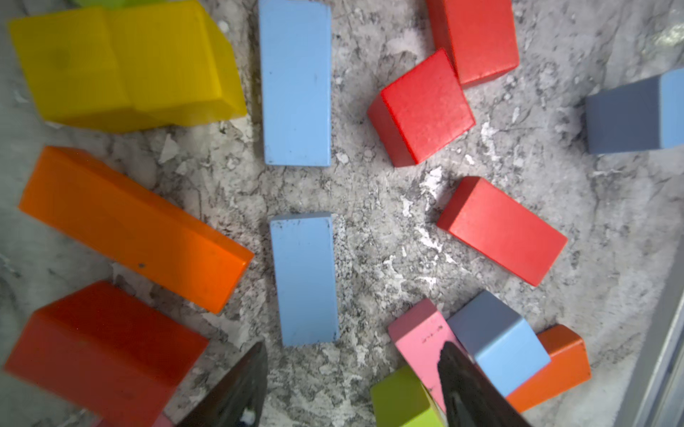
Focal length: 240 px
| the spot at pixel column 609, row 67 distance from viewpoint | 12.0 cm. |
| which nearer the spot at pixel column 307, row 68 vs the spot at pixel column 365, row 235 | The spot at pixel column 307, row 68. |
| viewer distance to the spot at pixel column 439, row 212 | 12.5 cm. |
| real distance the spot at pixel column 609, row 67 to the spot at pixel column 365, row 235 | 14.9 cm. |
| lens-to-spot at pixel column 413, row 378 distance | 12.7 cm. |
